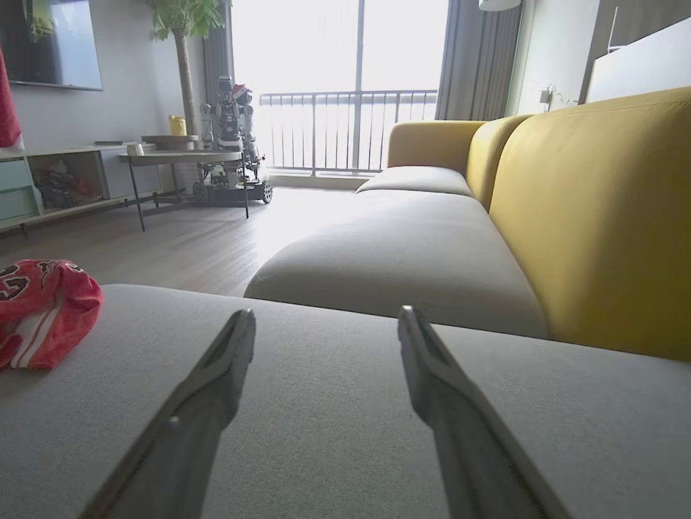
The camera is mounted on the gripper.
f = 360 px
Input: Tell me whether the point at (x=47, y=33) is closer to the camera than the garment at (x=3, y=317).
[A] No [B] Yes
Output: [A] No
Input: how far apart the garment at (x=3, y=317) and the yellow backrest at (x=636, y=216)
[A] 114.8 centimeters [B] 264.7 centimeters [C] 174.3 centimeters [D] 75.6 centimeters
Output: [D] 75.6 centimeters
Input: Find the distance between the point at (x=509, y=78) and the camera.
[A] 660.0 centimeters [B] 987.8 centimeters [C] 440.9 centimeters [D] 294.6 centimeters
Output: [D] 294.6 centimeters
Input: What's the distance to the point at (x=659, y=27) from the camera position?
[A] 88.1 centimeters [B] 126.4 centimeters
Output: [B] 126.4 centimeters
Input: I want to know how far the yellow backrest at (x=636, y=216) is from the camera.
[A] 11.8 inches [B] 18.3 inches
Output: [B] 18.3 inches
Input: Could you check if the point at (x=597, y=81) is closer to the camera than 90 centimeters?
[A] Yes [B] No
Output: [B] No
